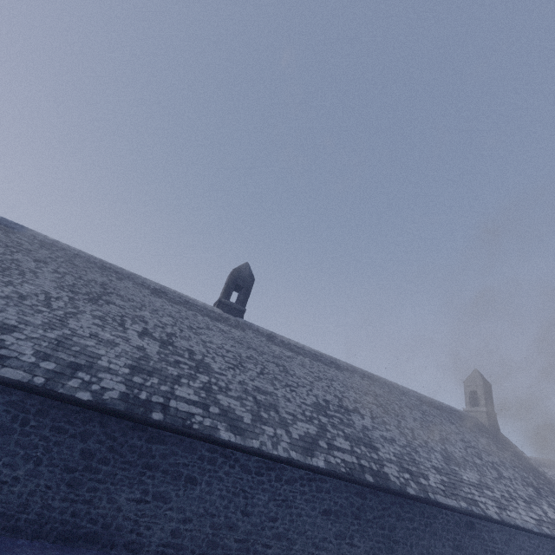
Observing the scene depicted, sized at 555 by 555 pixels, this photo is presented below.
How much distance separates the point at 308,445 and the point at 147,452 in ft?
18.0

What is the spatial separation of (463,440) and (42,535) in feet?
67.7

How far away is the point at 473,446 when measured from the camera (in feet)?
57.1

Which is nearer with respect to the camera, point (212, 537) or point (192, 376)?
point (212, 537)

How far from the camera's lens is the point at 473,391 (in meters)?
24.0

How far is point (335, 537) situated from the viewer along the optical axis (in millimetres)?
9023

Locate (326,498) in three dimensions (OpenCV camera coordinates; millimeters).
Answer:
(1651, 7437, 9352)

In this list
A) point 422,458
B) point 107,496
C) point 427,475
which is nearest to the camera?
point 107,496

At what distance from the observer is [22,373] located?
7.26m

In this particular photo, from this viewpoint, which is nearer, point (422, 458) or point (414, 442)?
point (422, 458)

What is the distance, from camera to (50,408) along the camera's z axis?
23.7ft

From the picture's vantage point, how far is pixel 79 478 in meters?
6.98

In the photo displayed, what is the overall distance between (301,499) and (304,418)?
2900 millimetres

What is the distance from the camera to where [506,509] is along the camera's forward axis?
42.2ft

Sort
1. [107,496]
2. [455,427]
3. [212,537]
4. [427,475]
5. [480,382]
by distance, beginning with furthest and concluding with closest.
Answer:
[480,382], [455,427], [427,475], [212,537], [107,496]

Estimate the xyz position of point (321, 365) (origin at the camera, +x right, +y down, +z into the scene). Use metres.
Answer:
(2.75, 5.54, 17.45)

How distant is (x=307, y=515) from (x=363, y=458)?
3.32 metres

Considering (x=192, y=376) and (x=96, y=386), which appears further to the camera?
(x=192, y=376)

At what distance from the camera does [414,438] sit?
14.6 metres

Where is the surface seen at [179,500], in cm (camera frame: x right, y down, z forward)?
(-270, 617, 767)

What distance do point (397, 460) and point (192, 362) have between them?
982 centimetres

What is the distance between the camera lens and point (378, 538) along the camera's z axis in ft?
31.5

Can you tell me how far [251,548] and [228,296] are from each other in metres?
11.9
